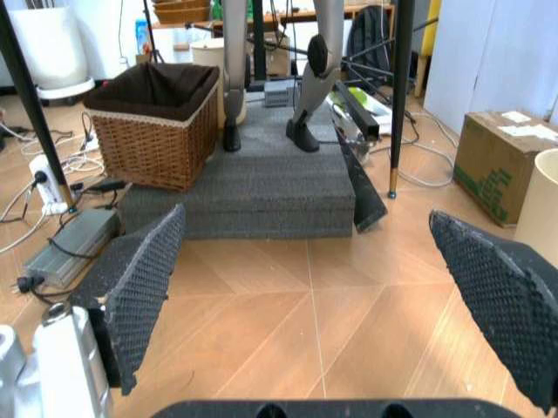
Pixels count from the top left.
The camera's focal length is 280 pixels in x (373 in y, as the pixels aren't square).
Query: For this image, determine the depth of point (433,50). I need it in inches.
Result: About 63.4 in
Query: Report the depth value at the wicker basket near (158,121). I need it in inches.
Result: About 32.8 in
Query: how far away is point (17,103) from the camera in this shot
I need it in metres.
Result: About 2.347 m
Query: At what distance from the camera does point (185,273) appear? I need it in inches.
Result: About 32.8 in
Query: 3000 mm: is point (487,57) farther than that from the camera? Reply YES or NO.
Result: NO
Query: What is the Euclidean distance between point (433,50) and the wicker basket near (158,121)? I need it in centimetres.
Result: About 156.3 cm
